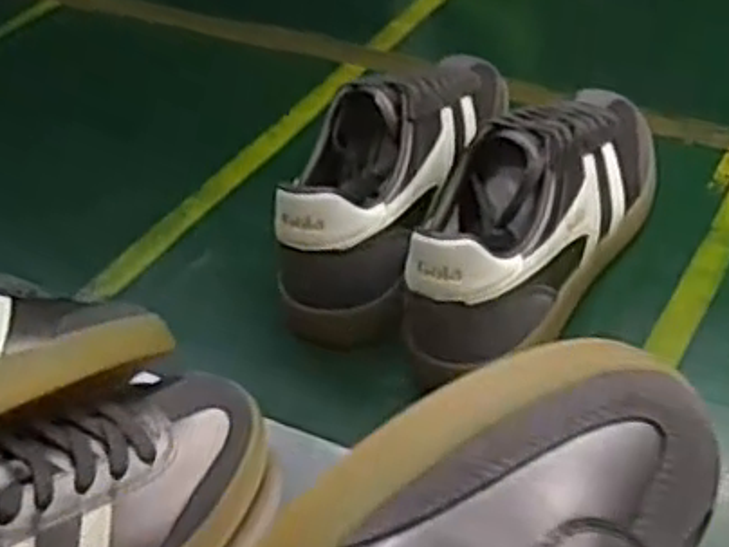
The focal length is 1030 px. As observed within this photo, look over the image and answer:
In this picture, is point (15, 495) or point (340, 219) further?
point (340, 219)

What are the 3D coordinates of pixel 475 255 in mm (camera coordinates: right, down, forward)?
(59, -9, 532)

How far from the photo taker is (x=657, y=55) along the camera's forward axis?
1188 millimetres

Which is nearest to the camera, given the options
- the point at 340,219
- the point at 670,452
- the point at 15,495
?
the point at 670,452

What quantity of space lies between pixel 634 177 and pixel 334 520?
45.3cm

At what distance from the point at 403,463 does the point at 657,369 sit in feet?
0.258

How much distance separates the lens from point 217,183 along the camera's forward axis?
763 millimetres

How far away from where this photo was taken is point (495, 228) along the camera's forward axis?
23.44 inches

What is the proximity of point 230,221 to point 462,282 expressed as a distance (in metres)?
0.259

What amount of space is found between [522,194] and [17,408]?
28.0 centimetres

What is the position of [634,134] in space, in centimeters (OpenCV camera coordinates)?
(18.3, -9.5, 67.8)

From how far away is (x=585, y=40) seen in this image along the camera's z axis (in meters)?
1.213

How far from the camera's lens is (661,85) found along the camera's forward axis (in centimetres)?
119.7

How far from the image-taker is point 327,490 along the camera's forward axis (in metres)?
0.266

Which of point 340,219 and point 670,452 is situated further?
point 340,219

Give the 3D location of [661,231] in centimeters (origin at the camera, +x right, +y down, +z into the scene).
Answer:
(19.9, -2.8, 66.4)

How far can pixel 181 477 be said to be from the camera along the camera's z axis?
48.3 cm

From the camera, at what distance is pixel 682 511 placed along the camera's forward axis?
0.270m

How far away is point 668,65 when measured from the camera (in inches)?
46.65

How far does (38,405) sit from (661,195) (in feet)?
1.361

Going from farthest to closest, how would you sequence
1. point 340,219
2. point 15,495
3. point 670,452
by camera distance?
point 340,219, point 15,495, point 670,452

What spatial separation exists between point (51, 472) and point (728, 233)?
0.428 metres
